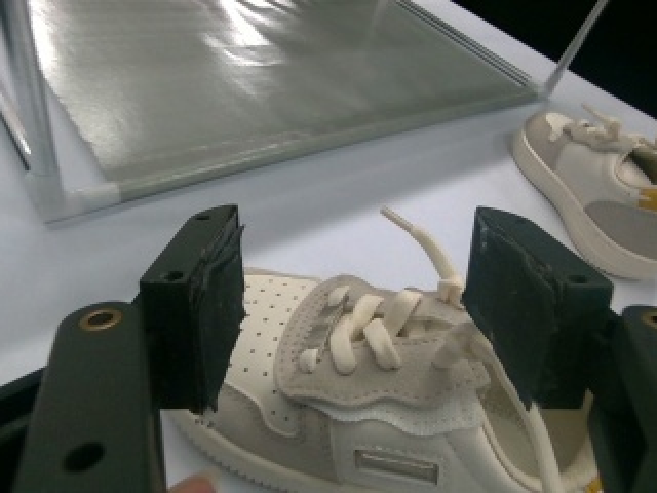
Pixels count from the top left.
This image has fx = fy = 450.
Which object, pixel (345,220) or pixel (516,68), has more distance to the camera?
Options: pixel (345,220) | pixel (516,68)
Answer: pixel (516,68)
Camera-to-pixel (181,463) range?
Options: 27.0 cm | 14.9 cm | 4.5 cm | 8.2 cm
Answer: 14.9 cm
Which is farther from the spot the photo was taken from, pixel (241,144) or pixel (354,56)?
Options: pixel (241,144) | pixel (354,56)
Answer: pixel (354,56)
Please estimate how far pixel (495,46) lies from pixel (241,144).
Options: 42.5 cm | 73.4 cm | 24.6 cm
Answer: 42.5 cm
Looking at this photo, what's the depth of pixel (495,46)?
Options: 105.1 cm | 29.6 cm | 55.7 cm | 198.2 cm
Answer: 55.7 cm
